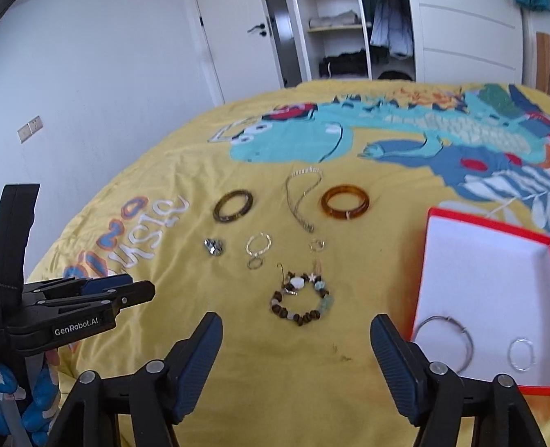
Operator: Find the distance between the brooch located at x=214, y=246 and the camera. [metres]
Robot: 0.377
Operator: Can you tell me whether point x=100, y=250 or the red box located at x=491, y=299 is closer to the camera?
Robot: red box located at x=491, y=299
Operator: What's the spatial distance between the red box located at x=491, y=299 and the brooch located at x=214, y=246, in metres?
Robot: 0.384
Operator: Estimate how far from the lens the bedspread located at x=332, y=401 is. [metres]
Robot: 0.177
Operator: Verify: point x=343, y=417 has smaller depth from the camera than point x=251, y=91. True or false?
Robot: True
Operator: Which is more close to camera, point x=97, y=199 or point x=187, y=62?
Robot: point x=97, y=199
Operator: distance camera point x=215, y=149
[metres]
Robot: 0.681
